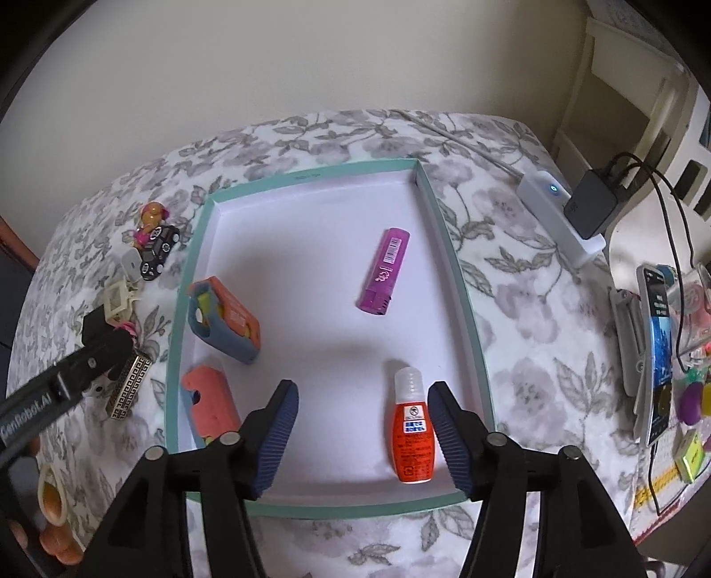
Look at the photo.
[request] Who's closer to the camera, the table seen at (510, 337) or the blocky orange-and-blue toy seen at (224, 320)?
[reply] blocky orange-and-blue toy
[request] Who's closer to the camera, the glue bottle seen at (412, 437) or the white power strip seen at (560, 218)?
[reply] glue bottle
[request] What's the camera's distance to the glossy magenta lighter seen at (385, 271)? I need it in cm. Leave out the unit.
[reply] 21.0
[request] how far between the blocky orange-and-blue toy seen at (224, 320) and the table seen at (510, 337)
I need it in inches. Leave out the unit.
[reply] 8.2
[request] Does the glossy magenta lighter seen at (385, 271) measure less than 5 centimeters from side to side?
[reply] Yes
